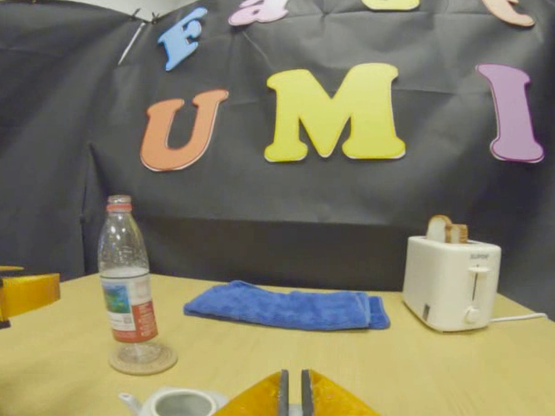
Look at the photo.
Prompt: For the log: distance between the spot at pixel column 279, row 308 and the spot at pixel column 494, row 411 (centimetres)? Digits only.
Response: 42.6

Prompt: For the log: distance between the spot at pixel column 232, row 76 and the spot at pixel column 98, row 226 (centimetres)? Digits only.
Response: 77.6

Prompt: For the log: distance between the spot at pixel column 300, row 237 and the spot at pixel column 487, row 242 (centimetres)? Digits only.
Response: 48.4

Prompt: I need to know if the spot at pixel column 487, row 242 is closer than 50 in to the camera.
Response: yes

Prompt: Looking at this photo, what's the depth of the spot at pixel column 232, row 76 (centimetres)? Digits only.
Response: 91.4

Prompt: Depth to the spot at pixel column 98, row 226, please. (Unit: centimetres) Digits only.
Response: 101.6

